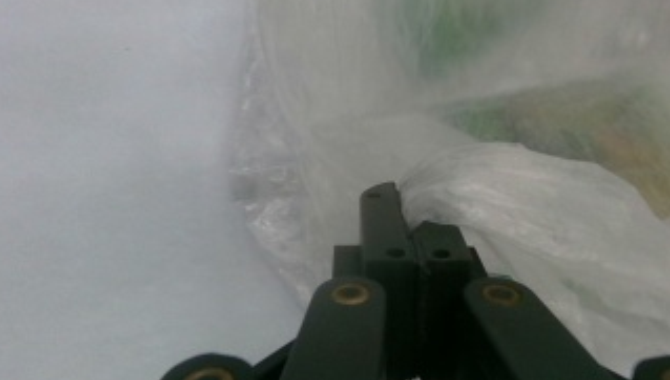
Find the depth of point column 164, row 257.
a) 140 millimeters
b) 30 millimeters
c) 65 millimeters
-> a
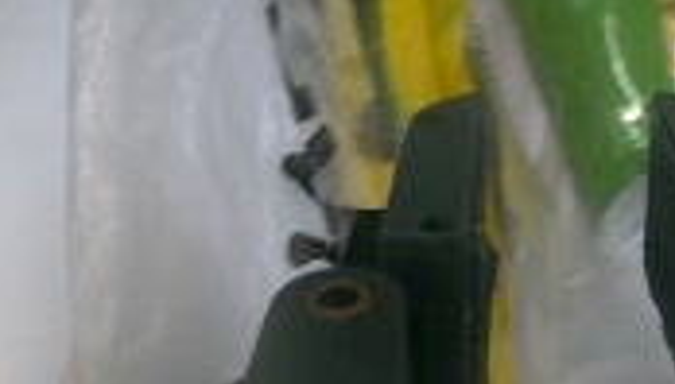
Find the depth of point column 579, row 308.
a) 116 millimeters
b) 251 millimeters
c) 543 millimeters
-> a
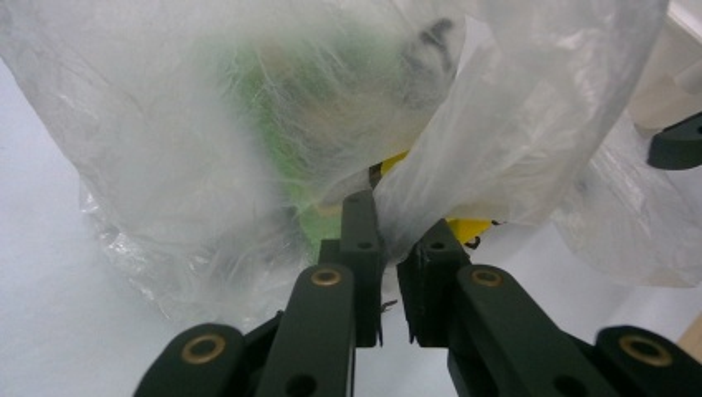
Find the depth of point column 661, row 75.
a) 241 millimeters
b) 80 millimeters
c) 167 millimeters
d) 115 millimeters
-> a
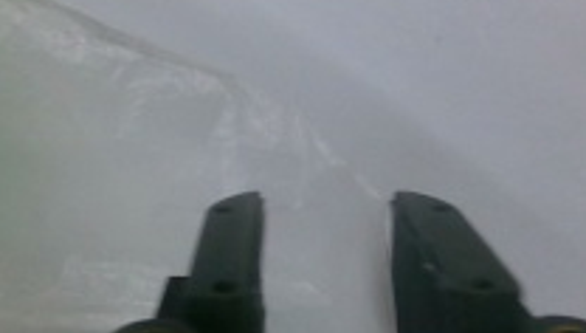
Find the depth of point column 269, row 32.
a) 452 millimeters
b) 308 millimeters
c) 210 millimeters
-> c
